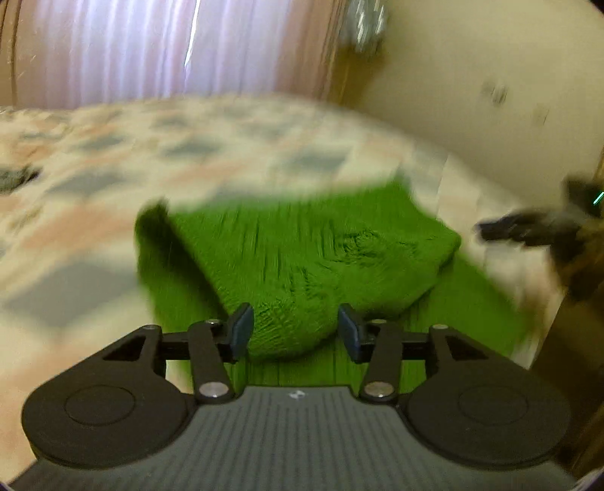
Input: What is the distance between the camera and the point at (300, 48) (inches)?
Output: Its depth is about 69.1 inches.
Input: Which is at a greater distance from the camera, the point at (140, 261) or the point at (219, 189)?
Output: I think the point at (219, 189).
Input: How far off is the point at (202, 81) from whoever took this picture (inches)?
Output: I'd say 60.5 inches.
Input: The point at (202, 81) and the point at (367, 345): distance (inches)?
Output: I'd say 75.2 inches.
Input: Could you estimate how far the point at (203, 102) is from the camera (inches)?
Output: Somewhere near 39.3 inches.
Input: is the point at (367, 345) closer than 2 inches to the camera
Return a boolean.
Output: False
Input: Is the point at (224, 70) less than 140 inches from the camera? Return a boolean.
Output: True
